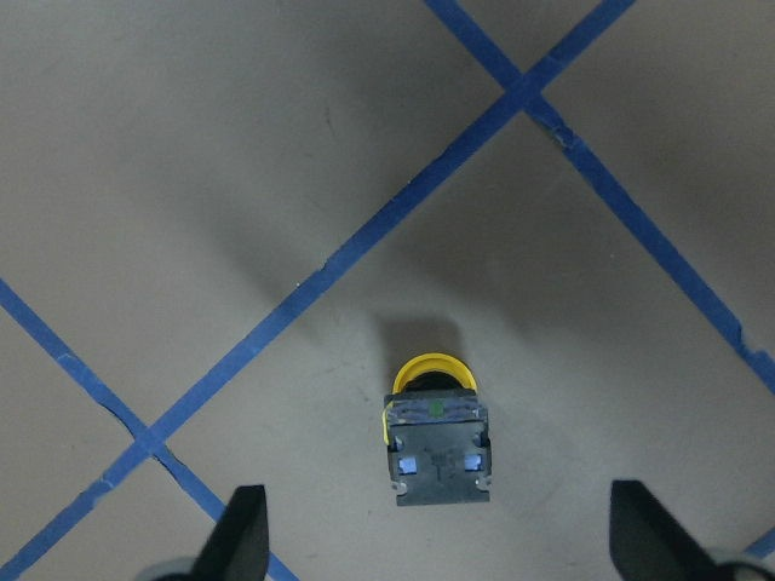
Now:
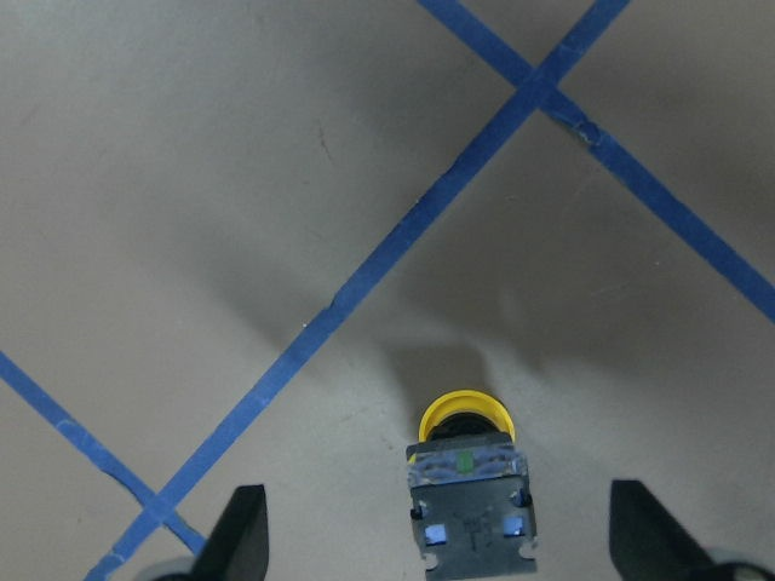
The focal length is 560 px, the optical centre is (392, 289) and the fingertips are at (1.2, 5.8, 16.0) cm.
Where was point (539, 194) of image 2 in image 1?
[516, 186]
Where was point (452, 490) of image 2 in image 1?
[424, 429]
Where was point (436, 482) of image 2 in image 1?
[411, 422]
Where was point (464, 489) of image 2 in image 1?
[434, 428]
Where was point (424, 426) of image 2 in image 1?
[399, 381]
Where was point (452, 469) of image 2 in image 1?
[424, 413]
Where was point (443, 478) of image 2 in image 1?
[417, 420]
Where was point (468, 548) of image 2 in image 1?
[434, 479]
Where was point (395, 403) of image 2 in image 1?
[373, 361]
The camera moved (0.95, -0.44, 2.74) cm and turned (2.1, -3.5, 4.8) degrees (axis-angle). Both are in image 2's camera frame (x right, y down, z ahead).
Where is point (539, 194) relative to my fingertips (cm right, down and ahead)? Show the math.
In image 1: (516, 186)
Lens distortion: small
With the camera's turn undone = (516, 186) rotated by (-2.1, 3.5, -4.8) degrees = (543, 194)
Shift in x = 543 - 539 = 4 px, too small to triangulate
Depth: about 22.1 cm
Right of the camera = (x - centre x) * depth / focal length = (539 - 392) * 22.1 / 560 = 5.8 cm
Down from the camera = (y - centre y) * depth / focal length = (194 - 289) * 22.1 / 560 = -3.7 cm
Offset = (right, down, depth) - fingertips = (5.8, -3.7, 22.1) - (1.2, 5.8, 16.0) = (4.6, -9.5, 6.1) cm
Between the fingers? no
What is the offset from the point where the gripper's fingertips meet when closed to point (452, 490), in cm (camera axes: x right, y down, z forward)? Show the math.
In image 1: (424, 429)
Lens distortion: small
With the camera's turn undone = (424, 429) rotated by (-2.1, 3.5, -4.8) degrees = (472, 447)
Shift in y = 447 - 490 = -43 px
Pixels from centre = 447 - 289 = 158 px
Depth = (focal length * move down - pixels from centre * move ahead) / shift = (560 * (-0.44) - 158 * 2.74) / (-43) = (-246.4 - 432.92) / (-43) = -679.32 / (-43) = 15.8 cm
Right of the camera = (x - centre x) * depth / focal length = (452 - 392) * 15.8 / 560 = 1.7 cm
Down from the camera = (y - centre y) * depth / focal length = (490 - 289) * 15.8 / 560 = 5.7 cm
Offset = (right, down, depth) - fingertips = (1.7, 5.7, 15.8) - (1.2, 5.8, 16.0) = (0.5, -0.1, -0.2) cm
Between the fingers? yes
